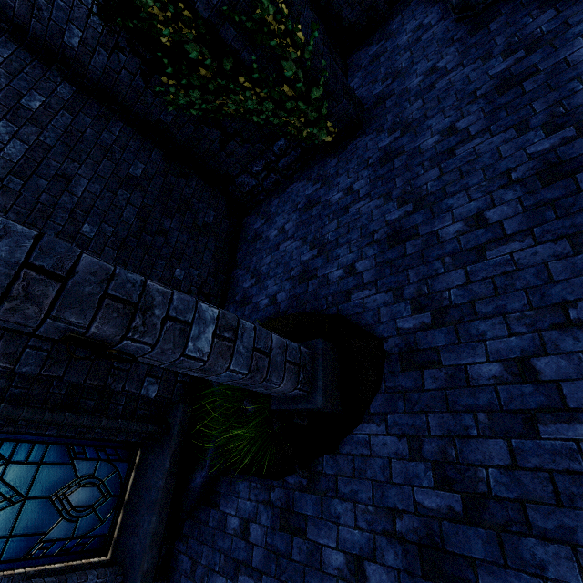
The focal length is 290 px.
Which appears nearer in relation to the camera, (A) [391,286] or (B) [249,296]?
(A) [391,286]

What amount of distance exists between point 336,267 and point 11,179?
4537mm

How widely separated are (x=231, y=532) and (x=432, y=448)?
8.79 feet

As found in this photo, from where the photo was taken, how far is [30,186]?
404 centimetres

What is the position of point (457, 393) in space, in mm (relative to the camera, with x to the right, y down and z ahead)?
(1400, 855, 2455)

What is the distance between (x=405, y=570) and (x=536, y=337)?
2039 millimetres

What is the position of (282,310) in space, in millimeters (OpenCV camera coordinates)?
(-135, 291, 4539)

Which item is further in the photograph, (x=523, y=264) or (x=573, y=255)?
(x=523, y=264)

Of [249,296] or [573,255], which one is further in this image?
[249,296]

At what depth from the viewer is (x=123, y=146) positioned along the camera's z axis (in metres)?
5.25

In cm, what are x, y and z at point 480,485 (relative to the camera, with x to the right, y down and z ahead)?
(138, 141, 212)

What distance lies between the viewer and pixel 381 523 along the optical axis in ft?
8.05

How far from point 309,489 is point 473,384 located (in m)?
1.94

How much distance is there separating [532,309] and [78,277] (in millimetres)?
3241

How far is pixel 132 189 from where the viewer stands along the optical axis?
5137mm

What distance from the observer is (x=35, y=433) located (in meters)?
3.60

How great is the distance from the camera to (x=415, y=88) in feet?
14.7

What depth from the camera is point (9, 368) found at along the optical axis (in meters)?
3.33

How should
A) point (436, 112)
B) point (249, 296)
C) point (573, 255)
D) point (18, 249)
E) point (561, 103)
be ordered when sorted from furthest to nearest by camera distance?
point (249, 296)
point (436, 112)
point (561, 103)
point (573, 255)
point (18, 249)

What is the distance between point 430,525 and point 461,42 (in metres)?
5.89

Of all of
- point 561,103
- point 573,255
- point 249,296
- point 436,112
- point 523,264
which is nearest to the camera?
point 573,255

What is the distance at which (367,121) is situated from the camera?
504 cm

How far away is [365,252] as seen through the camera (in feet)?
12.6
